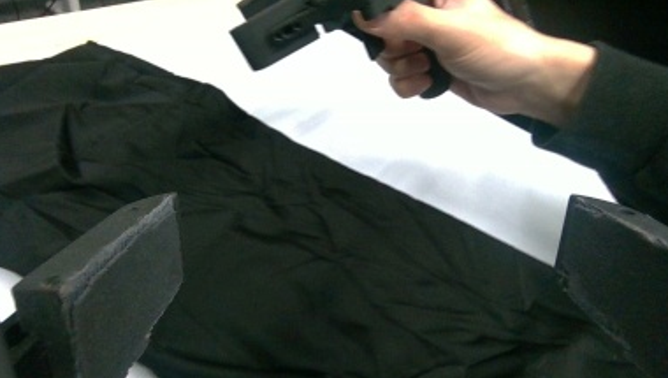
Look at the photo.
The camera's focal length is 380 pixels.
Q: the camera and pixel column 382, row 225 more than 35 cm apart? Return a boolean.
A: false
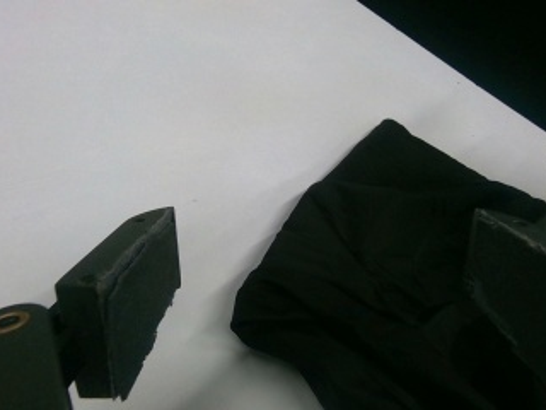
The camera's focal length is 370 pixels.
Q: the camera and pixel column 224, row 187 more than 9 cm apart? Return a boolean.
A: true
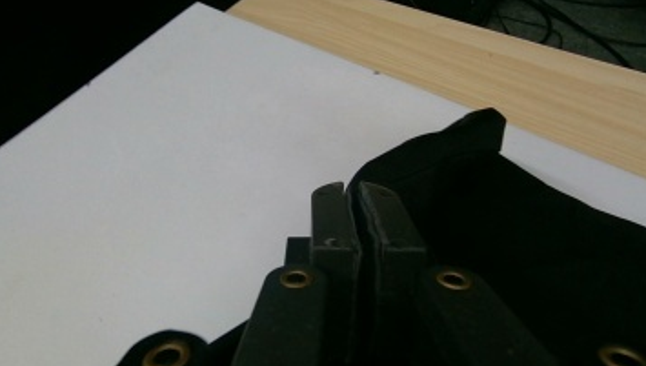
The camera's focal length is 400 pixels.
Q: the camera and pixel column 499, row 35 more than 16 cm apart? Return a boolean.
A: true
